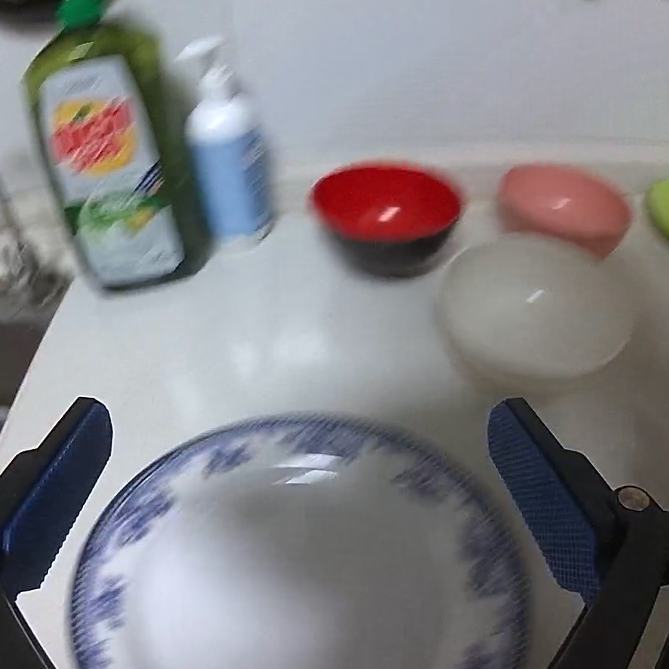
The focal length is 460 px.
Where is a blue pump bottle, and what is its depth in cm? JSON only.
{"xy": [224, 166], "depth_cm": 34.4}
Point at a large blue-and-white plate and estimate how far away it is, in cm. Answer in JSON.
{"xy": [307, 572], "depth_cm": 17.9}
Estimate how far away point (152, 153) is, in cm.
29.7
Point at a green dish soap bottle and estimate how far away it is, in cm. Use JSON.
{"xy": [109, 166], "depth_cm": 28.9}
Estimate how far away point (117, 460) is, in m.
0.23
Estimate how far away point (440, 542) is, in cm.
17.9
